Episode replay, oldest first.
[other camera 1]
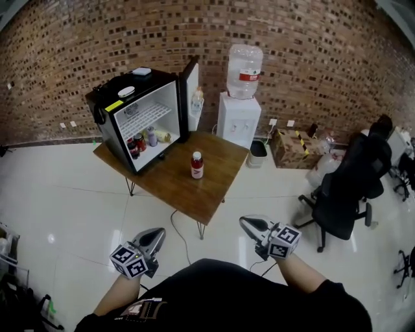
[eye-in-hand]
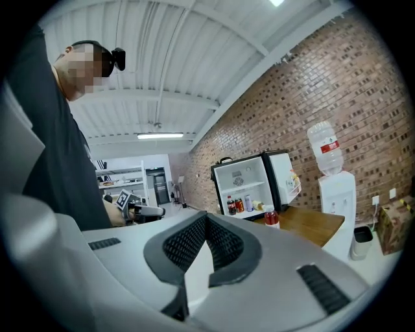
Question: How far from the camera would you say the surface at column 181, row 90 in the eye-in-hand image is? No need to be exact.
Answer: 5 feet.

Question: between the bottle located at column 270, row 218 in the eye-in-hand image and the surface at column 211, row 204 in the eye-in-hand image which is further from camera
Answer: The surface at column 211, row 204 in the eye-in-hand image.

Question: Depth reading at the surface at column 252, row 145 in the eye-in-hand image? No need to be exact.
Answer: 5 feet.

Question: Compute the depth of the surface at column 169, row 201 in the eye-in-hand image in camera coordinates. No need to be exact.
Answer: 17 feet.

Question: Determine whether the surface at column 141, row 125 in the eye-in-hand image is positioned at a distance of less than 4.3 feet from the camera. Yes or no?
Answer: No.

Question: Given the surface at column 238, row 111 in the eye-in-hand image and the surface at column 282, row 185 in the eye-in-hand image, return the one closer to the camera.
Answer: The surface at column 282, row 185 in the eye-in-hand image.

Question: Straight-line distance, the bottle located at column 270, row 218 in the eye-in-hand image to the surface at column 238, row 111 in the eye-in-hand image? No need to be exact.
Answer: 6 feet.

